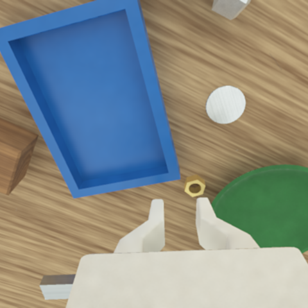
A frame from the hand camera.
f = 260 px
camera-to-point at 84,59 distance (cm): 14
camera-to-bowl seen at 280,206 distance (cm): 19
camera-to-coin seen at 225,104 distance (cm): 15
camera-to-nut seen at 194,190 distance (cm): 18
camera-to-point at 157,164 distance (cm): 17
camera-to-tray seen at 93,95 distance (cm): 15
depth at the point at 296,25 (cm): 13
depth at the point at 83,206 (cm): 20
